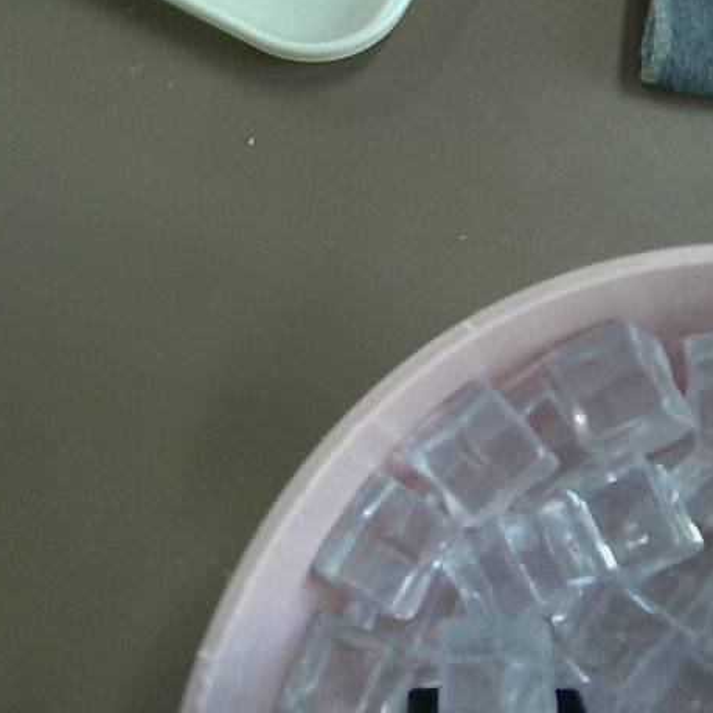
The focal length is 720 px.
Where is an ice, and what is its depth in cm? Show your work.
Location: (379, 550)
Edge pixels: (356, 596), (421, 498)
Span in the image = sqrt((421 - 356)^2 + (596 - 498)^2) = 118 px
Actual span: about 2.6 cm
Depth = focal length * actual span / span in the image = 720 * 2.6 / 118 = 15.9 cm
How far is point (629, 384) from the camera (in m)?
0.165
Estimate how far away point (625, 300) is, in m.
0.167
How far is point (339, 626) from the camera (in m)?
0.160
